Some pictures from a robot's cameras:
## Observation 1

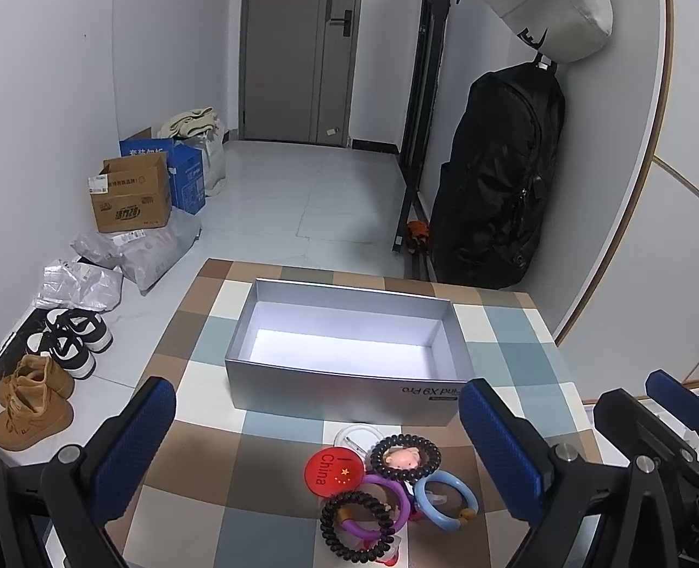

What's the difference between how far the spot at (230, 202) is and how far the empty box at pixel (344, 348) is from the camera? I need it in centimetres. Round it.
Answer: about 116 cm
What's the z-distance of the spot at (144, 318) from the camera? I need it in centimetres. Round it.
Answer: about 84 cm
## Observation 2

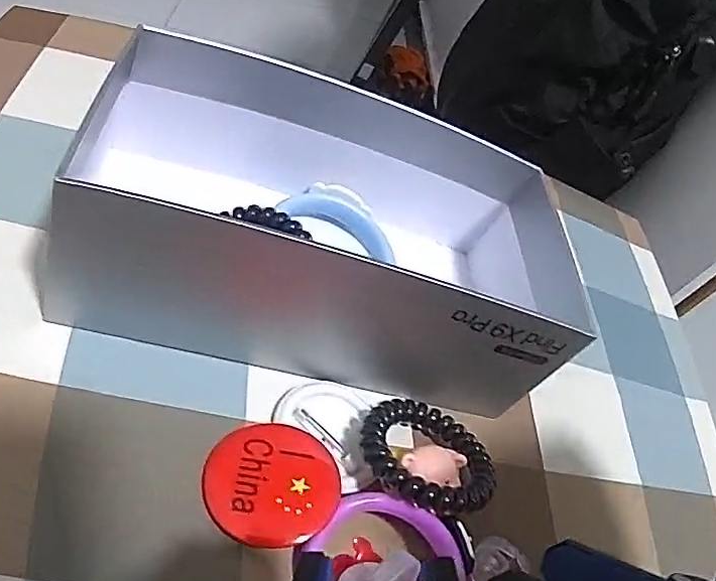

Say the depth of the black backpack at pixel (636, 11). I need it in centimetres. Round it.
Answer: about 45 cm
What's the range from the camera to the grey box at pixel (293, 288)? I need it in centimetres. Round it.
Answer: about 19 cm
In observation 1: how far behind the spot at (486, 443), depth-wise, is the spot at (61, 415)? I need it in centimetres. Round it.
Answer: about 42 cm
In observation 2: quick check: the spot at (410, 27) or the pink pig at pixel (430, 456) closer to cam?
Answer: the pink pig at pixel (430, 456)
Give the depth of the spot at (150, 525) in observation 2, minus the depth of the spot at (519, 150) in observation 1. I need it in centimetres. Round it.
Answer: -28 cm
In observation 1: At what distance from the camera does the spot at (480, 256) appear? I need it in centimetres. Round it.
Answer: about 58 cm
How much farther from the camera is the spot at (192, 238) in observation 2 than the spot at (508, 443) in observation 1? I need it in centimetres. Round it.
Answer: 9 cm
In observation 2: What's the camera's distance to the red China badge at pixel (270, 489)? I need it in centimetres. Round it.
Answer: about 18 cm
